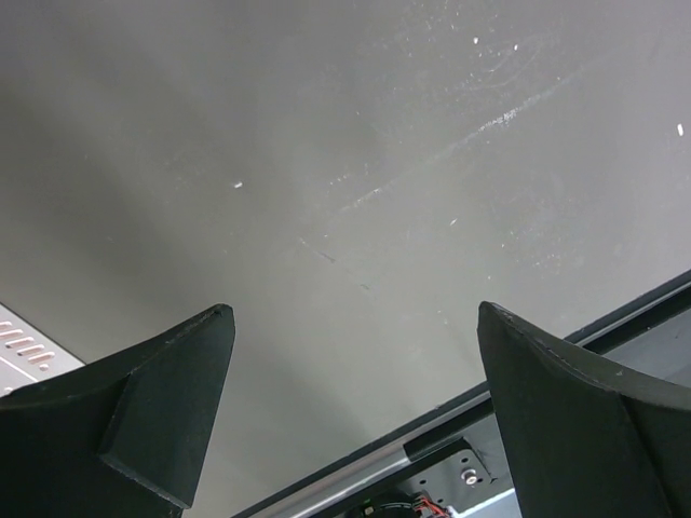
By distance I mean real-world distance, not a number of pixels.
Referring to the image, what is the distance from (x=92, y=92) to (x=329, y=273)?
0.462 ft

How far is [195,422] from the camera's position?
11.5 cm

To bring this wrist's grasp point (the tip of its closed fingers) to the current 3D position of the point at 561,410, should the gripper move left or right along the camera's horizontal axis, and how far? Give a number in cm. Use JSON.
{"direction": "right", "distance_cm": 4.3}

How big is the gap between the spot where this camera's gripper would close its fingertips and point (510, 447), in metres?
0.06

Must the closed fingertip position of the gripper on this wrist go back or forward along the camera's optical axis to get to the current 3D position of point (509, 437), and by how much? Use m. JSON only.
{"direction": "back", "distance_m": 0.030}

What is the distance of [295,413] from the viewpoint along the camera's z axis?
29.6 cm

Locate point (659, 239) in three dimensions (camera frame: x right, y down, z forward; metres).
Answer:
(0.209, -0.014, 0.283)

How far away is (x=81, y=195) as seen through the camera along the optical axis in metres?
0.19

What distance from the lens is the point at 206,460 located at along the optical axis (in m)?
0.30

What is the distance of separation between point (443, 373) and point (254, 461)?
156mm

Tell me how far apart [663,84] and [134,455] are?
0.29m

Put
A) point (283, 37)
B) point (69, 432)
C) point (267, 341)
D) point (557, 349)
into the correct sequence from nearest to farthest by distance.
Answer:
point (69, 432) < point (557, 349) < point (283, 37) < point (267, 341)

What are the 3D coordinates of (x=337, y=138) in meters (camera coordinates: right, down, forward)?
(-0.007, -0.058, 0.204)

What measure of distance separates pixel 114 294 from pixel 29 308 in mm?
42

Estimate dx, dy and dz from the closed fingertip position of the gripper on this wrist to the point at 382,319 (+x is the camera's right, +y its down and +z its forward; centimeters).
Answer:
(1.9, 1.9, 11.9)

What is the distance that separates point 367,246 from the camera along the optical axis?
0.24 metres

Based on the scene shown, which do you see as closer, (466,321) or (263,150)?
(263,150)

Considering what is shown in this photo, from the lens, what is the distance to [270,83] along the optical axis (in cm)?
18.5

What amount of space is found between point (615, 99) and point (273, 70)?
180 mm

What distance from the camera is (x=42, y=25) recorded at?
15.9 centimetres

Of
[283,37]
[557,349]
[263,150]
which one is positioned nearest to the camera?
[557,349]

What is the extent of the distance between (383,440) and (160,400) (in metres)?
0.28

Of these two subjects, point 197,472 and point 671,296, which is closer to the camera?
point 197,472

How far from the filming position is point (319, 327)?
0.856 feet

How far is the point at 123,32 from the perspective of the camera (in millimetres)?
165

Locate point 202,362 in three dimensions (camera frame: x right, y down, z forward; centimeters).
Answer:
(-4.2, 2.9, 12.0)

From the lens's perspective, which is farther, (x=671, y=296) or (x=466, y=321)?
(x=671, y=296)
